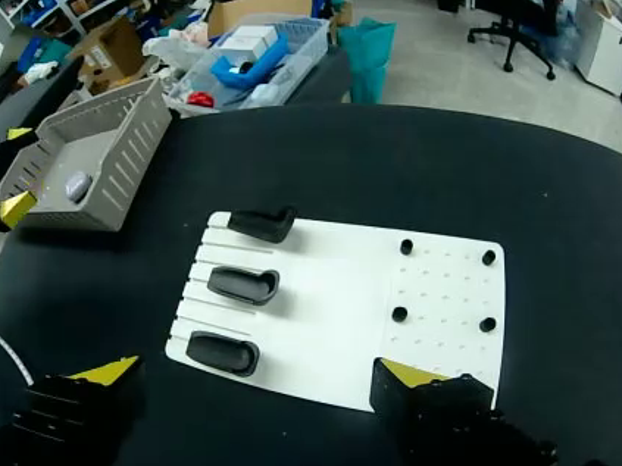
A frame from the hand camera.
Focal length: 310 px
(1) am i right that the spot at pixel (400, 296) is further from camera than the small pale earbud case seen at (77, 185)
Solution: no
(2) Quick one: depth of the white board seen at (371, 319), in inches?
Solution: 9.7 inches
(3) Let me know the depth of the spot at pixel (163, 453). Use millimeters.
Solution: 211 millimeters
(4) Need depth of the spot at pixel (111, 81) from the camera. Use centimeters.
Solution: 202.7 centimeters
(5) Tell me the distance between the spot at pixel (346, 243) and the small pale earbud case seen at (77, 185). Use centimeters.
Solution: 42.9 centimeters
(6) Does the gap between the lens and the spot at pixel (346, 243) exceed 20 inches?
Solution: no
